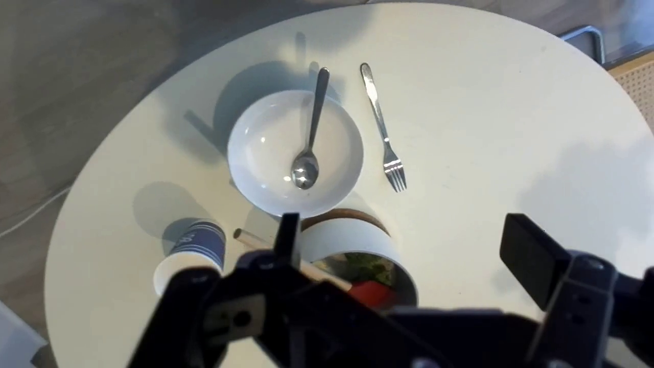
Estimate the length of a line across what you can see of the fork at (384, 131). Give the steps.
Real span ≈ 19.4 cm
Edge pixels: (369, 65), (399, 191)
Apparent span = √((399 - 369)² + (191 - 65)²) = 130 px
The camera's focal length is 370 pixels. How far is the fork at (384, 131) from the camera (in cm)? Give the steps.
Depth = focal length × real span / apparent span = 370 × 19.4 / 130 = 55.2 cm
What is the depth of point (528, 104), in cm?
55.0
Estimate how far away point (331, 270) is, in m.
0.581
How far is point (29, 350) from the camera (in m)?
1.461
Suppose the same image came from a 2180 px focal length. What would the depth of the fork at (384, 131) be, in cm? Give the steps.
Depth = focal length × real span / apparent span = 2180 × 19.4 / 130 = 325.3 cm
